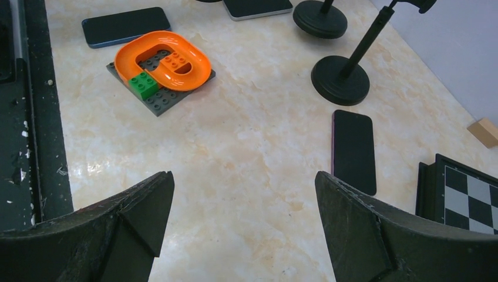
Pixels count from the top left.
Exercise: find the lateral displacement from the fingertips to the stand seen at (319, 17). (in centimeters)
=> 14.0 centimeters right, more or less.
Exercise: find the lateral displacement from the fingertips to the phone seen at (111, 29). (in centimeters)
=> 24.3 centimeters left, more or less.
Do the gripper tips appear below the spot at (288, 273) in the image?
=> No.
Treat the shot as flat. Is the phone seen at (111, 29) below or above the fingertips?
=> The phone seen at (111, 29) appears above the fingertips in the shot.
